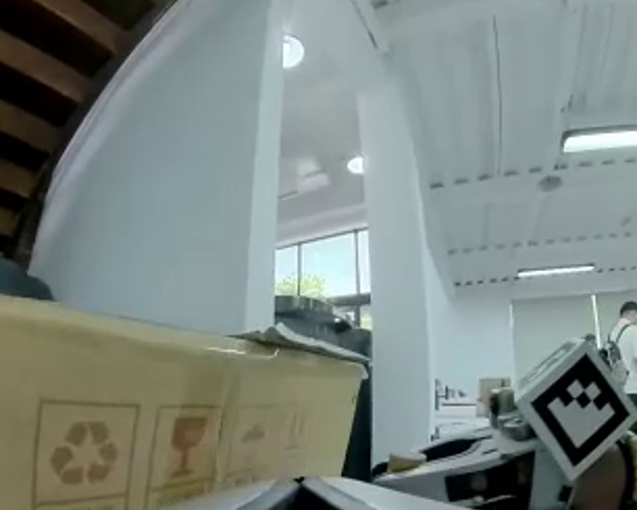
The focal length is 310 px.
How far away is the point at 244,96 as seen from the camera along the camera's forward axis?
2.761ft

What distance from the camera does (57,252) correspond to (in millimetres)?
1263

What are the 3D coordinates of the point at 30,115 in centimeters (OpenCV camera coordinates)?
(-132.2, -75.0, 114.7)

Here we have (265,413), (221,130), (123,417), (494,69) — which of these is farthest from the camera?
(494,69)

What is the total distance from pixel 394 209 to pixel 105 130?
149.2 centimetres

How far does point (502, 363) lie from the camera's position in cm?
553.2

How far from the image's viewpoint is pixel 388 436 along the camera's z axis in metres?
1.16

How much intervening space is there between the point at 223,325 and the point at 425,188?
117.90 inches

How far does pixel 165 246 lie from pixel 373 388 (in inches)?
39.51

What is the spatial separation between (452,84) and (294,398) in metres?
2.48

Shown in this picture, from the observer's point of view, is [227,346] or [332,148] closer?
[227,346]

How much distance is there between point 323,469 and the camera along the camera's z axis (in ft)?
0.97

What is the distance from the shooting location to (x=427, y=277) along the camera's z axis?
4.562 ft

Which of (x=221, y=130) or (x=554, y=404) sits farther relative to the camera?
(x=221, y=130)

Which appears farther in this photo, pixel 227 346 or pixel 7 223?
pixel 7 223

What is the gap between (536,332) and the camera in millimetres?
5453

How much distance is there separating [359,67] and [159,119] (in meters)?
1.14

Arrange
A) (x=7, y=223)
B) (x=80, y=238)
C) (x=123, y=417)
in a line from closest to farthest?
(x=123, y=417) → (x=80, y=238) → (x=7, y=223)

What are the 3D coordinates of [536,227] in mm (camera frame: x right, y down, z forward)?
(2965, -481, 3993)

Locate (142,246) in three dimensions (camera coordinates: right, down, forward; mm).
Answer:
(-506, -41, 843)

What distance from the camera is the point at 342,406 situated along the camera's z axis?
33.5 cm

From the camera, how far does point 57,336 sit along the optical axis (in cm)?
10.9

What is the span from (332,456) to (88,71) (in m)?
1.81
